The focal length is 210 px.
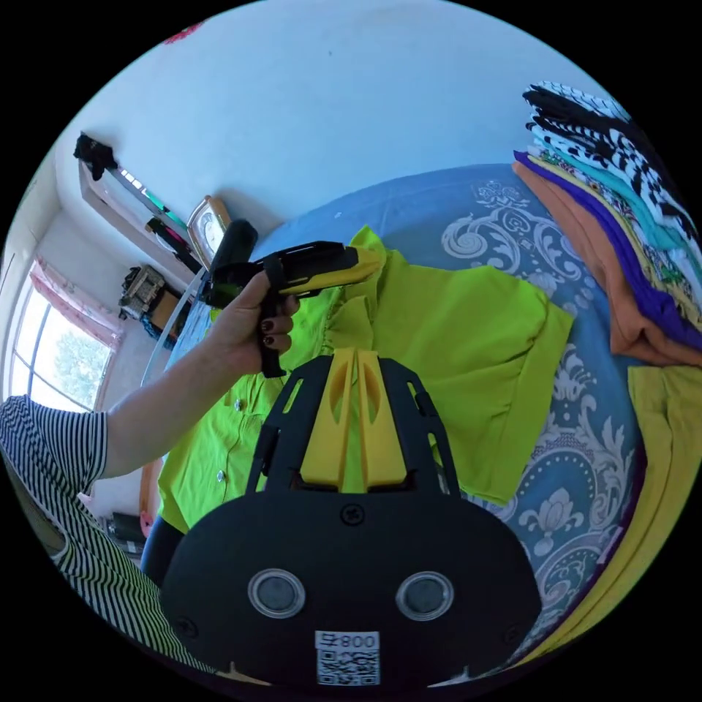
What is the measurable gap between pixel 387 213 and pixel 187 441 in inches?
40.76

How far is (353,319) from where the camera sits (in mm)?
378

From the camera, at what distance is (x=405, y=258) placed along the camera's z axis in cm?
43.1

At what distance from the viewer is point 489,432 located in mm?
212

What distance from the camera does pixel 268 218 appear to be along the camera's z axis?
3.389 feet

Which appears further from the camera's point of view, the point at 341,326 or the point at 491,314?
the point at 341,326

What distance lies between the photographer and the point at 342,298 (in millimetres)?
430

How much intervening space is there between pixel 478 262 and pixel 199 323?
1458mm

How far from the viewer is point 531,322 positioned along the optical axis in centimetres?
22.4

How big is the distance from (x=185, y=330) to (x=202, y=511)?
1372 millimetres

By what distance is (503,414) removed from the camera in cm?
21.1

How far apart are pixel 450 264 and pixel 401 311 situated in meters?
0.149

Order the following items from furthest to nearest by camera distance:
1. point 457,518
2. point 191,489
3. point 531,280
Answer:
point 191,489 → point 531,280 → point 457,518

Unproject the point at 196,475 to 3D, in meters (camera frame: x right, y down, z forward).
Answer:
(-0.510, 0.377, 0.486)

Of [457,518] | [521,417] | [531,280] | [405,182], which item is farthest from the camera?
[405,182]

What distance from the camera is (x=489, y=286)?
276 mm

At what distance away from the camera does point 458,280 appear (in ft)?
1.062

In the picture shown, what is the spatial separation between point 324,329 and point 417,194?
1.778 ft

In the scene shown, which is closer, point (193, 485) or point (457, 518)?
point (457, 518)

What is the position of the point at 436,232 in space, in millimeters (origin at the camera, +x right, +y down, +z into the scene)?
(198, -301, 419)

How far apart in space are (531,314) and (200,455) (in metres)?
0.889

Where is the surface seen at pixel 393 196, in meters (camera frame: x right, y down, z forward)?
(0.135, -0.564, 0.583)
